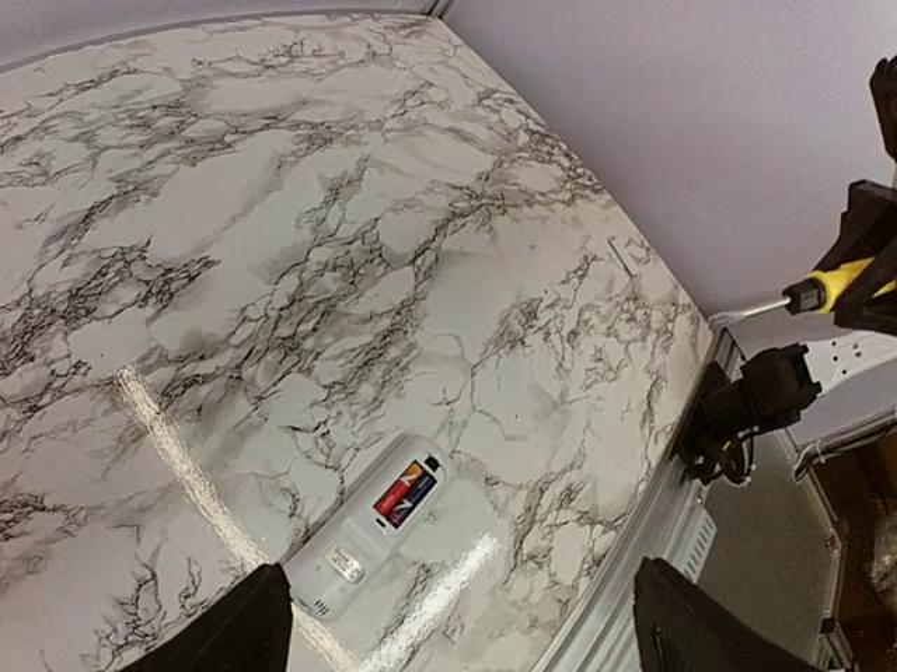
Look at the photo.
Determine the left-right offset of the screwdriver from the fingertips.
0.153 metres to the right.

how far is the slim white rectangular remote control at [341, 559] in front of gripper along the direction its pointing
~0.117 metres.

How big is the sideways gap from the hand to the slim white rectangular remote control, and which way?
0.069 metres to the left.

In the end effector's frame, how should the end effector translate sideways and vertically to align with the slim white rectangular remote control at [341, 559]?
0.069 metres to the left and 0.130 metres down.

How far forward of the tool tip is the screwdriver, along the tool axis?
~0.097 metres.

